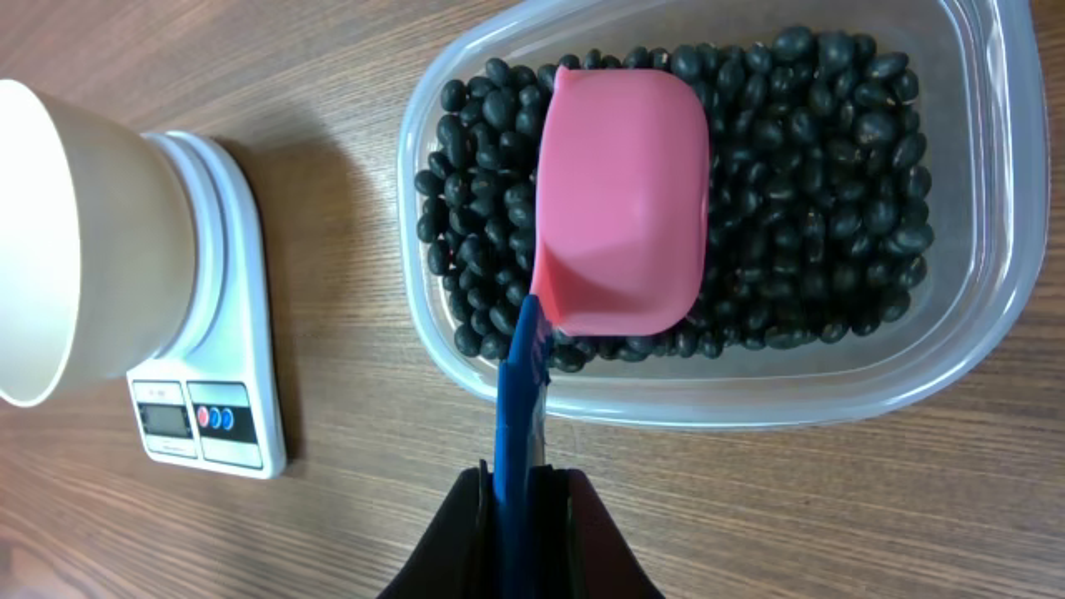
Would a person facing the camera need to reach to their left to get the white scale at (202, 388)?
no
Would the test x > width / 2 evaluate to true for the white scale at (202, 388)?
no
